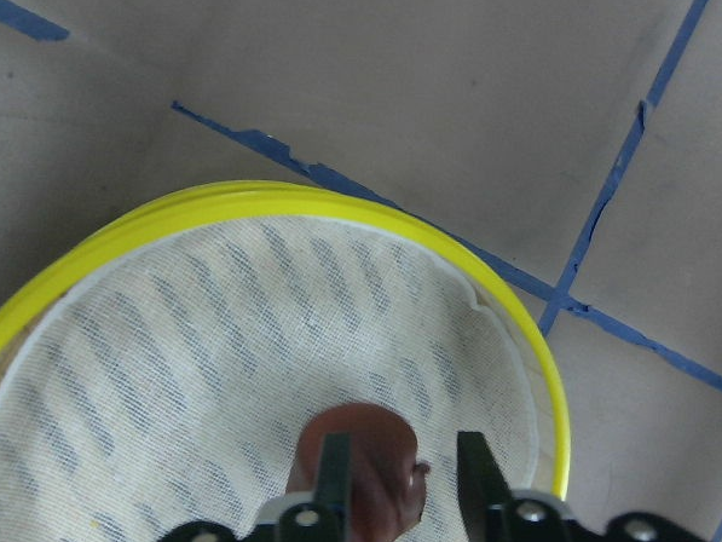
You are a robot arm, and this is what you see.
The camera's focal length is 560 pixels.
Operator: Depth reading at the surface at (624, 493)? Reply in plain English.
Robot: Estimated at 39.3 centimeters.
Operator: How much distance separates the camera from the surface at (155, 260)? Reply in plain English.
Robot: Close to 19.2 centimeters.
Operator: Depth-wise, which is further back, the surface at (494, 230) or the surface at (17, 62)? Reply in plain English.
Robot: I think the surface at (494, 230).
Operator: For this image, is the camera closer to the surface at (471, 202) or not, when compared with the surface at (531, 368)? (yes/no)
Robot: No
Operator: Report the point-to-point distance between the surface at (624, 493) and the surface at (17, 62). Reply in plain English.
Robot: Close to 44.2 centimeters.
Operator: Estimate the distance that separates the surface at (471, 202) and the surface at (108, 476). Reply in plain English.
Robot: Roughly 22.5 centimeters in a straight line.
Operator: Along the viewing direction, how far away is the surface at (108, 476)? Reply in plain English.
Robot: It's roughly 19.9 centimeters from the lens.
